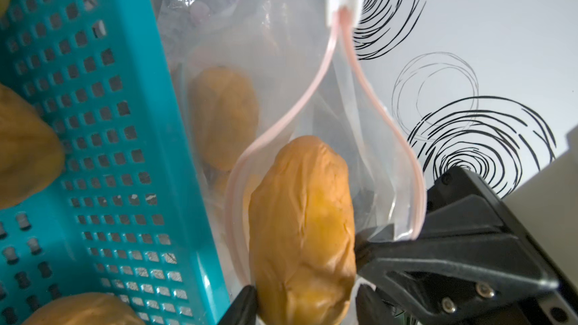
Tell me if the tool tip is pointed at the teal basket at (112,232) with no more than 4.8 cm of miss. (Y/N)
N
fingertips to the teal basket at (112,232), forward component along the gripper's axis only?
0.04 m
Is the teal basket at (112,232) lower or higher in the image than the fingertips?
higher
